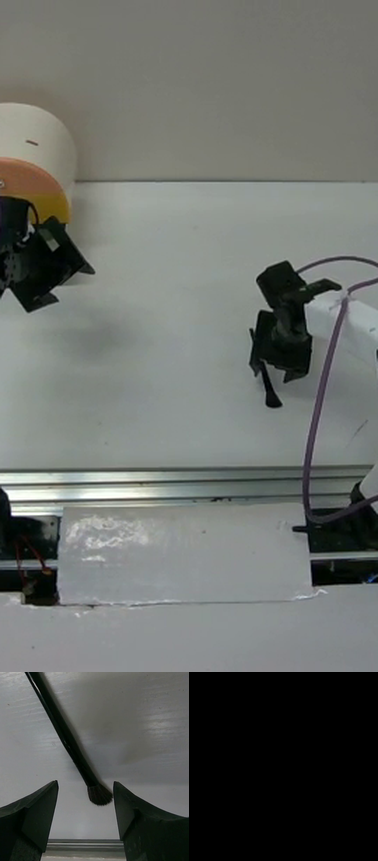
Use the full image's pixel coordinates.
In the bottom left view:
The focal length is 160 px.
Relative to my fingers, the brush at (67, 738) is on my left.
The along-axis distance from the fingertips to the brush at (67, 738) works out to 26 mm.
